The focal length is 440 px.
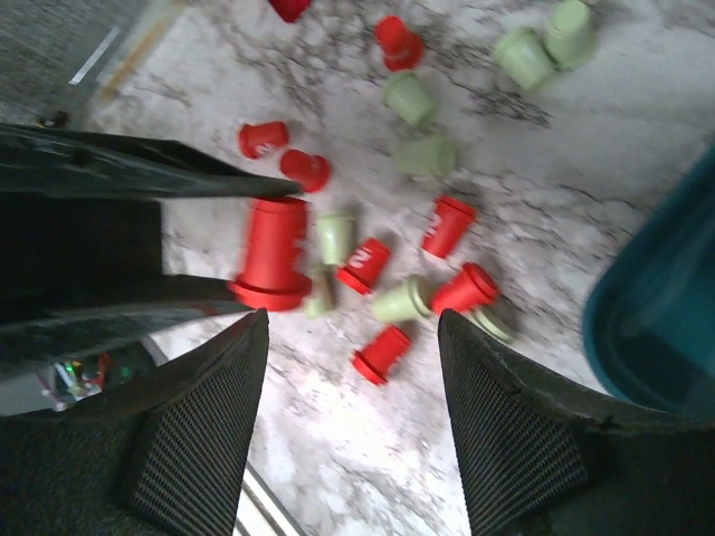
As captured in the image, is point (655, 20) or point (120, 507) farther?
point (655, 20)

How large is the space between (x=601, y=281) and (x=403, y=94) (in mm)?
213

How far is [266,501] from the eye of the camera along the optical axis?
385mm

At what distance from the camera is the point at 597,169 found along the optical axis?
312 mm

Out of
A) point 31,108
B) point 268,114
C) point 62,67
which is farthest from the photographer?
point 31,108

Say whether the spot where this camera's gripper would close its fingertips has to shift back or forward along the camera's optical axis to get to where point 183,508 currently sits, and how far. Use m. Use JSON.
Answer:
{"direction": "back", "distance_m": 0.071}

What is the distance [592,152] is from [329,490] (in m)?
0.334

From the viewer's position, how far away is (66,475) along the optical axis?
0.166 ft

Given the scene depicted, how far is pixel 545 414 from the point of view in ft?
0.217

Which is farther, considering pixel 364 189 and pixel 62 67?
pixel 62 67

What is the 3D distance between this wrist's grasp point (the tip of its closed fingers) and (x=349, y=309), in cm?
23.1

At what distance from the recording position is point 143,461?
62 mm

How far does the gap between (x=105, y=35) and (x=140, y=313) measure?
1.901ft

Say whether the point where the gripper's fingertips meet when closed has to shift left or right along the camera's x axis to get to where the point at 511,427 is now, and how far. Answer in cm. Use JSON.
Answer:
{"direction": "right", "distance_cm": 3.3}

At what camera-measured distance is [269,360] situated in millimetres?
406

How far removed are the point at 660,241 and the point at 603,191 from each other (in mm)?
51

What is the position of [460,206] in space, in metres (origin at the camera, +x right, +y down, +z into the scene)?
(0.074, -0.047, 0.320)

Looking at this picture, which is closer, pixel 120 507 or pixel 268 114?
pixel 120 507

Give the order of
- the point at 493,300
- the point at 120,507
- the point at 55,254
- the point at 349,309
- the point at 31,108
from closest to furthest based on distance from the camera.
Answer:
the point at 120,507 < the point at 55,254 < the point at 493,300 < the point at 349,309 < the point at 31,108

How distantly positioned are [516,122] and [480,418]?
30.2 cm

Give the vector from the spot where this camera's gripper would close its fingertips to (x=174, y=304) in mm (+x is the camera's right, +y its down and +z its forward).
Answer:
(-68, -5, 25)

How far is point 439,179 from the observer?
36.1 cm

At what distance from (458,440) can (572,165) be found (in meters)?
0.269

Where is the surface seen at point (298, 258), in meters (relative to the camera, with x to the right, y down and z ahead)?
(-0.025, -0.005, 0.177)

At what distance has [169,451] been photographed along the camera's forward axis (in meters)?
0.071

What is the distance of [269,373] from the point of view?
40.3 centimetres

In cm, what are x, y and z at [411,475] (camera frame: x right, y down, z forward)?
(4.0, 15.7, 33.5)
